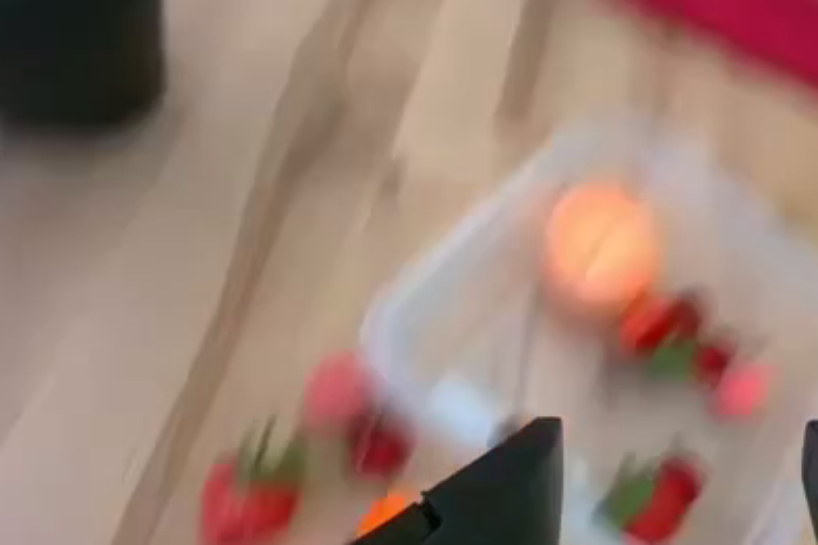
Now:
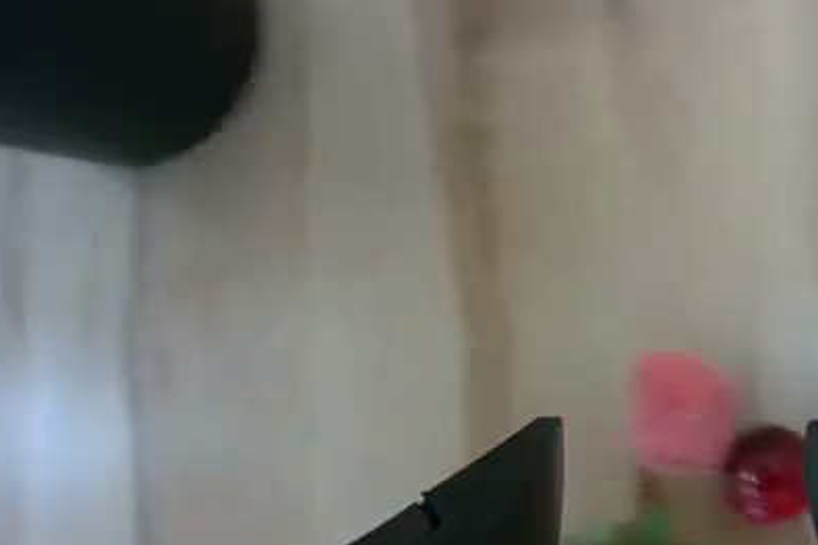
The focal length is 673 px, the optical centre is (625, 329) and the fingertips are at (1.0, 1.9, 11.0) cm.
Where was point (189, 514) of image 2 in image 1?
out of view
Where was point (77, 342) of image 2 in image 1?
out of view
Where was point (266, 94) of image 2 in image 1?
[150, 126]
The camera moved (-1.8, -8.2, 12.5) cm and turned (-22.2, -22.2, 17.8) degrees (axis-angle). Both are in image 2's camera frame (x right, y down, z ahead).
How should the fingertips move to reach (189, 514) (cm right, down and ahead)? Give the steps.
In image 1: out of view, so can't triangulate
Depth by eye ≈ 20.2 cm
Right of the camera = (x - centre x) × depth / focal length = (189 - 625) × 20.2 / 673 = -13.1 cm
Down from the camera = (y - centre y) × depth / focal length = (514 - 329) × 20.2 / 673 = 5.6 cm
From the fingertips = (right, down, depth) - fingertips = (-13.1, 5.6, 20.2) - (1.0, 1.9, 11.0) = (-14.1, 3.7, 9.2) cm
Between the fingers? no
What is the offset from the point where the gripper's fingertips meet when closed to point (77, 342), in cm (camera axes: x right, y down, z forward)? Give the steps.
In image 1: out of view, so can't triangulate
Depth by eye ≈ 21.4 cm
Right of the camera ≈ -17.7 cm
Down from the camera ≈ 0.4 cm
From the fingertips = (right, down, depth) - fingertips = (-17.7, 0.4, 21.4) - (1.0, 1.9, 11.0) = (-18.7, -1.5, 10.4) cm
Between the fingers? no
